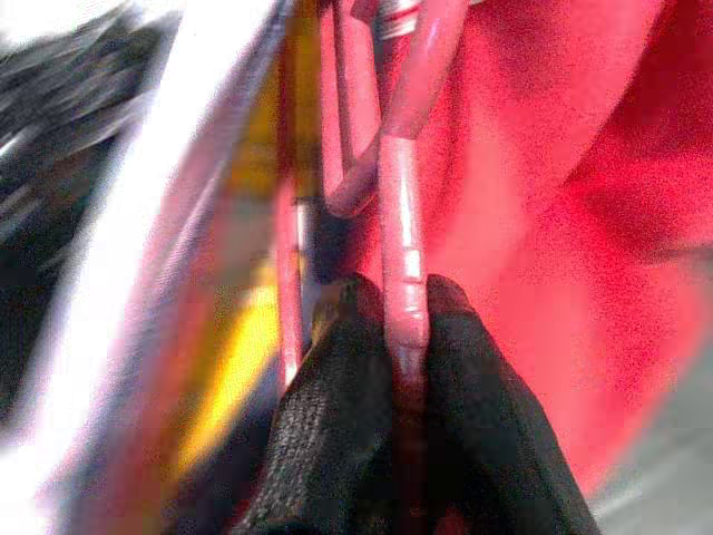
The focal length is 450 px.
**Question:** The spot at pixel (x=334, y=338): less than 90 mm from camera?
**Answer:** Yes

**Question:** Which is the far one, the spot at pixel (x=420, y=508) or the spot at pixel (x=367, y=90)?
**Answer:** spot at pixel (x=367, y=90)

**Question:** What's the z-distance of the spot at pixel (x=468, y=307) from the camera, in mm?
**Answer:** 79

